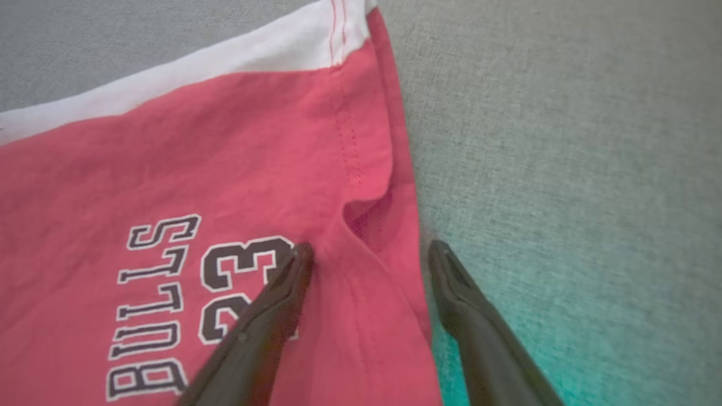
The distance from the camera to the surface at (216, 15) is 6in.
The depth of the surface at (114, 26) is 7in.
The surface at (245, 203) appears at a camera distance of 4in.
Seen from the camera, the surface at (555, 174) lies at a depth of 4in.
The distance from the camera to the surface at (135, 65) comes out to 6in.
The camera is separated from the surface at (73, 235) by 4in.
Measured from the camera, the surface at (606, 117) is 4in away.
